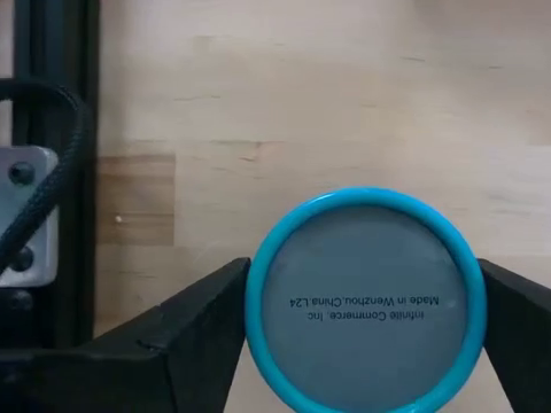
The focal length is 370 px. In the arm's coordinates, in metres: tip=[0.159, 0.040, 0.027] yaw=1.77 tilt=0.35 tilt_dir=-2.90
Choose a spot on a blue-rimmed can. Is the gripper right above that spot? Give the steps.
Blue-rimmed can: pixel (361, 301)
Going straight down, the gripper lands at: (361, 274)
Gap right in the image ≈ -0.001 m
Gap up in the image ≈ -0.004 m
Image right, in the arm's axes = (cos(yaw), sin(yaw)) = (cos(1.77), sin(1.77)) = (-0.198, 0.980)
Image up, in the arm's axes = (-sin(yaw), cos(yaw)) = (-0.980, -0.198)
Move = gap right × image right + gap up × image up = -0.001 × (-0.198, 0.980) + (-0.004) × (-0.980, -0.198) = (0.004, 0.000) m
New position = tip + move = (0.159, 0.040) + (0.004, 0.000) = (0.163, 0.040) m
Length of the move = √(0.004² + 0.000²) = 0.004 m
Lined up (within 0.02 m)? 0.004 < 0.02, so yes
